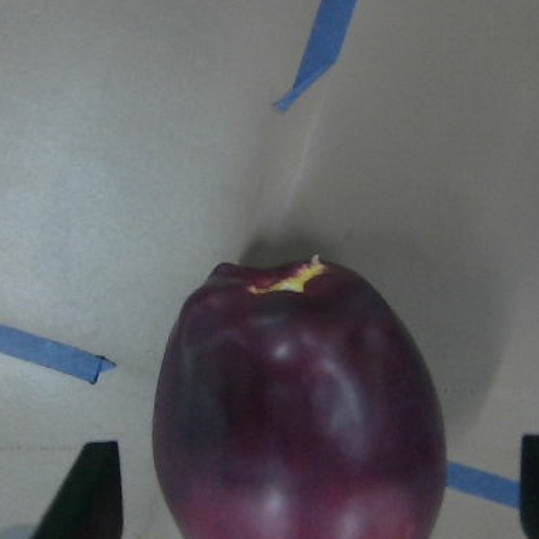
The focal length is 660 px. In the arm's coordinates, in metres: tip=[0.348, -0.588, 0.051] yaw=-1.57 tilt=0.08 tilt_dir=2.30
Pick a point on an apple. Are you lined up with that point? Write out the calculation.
Apple: at (302, 420)
Going straight down, the gripper lands at: (315, 451)
Offset right in the image ≈ -0.003 m
Offset up in the image ≈ 0.010 m
Image right, in the arm's axes = (cos(yaw), sin(yaw)) = (cos(-1.57), sin(-1.57)) = (0.001, -1.000)
Image up, in the arm's axes = (-sin(yaw), cos(yaw)) = (1.000, 0.001)
Move = offset right × image right + offset up × image up = -0.003 × (0.001, -1.000) + 0.010 × (1.000, 0.001) = (0.010, 0.003) m
Target = tip + move = (0.348, -0.588) + (0.010, 0.003) = (0.358, -0.585) m
Length of the move = √(0.010² + 0.003²) = 0.010 m
Lined up (within 0.02 m)? 0.010 < 0.02, so yes
